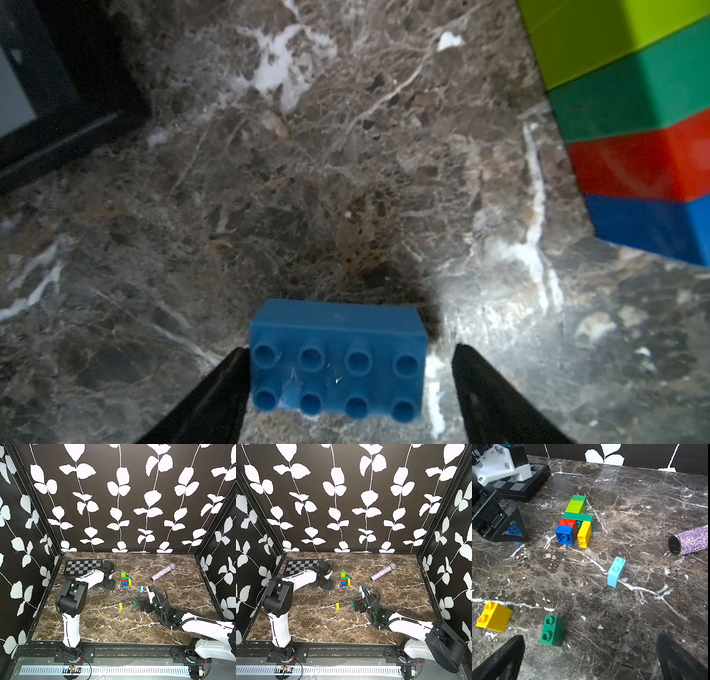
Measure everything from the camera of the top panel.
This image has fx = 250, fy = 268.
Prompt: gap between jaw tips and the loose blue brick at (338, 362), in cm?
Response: 1.2 cm

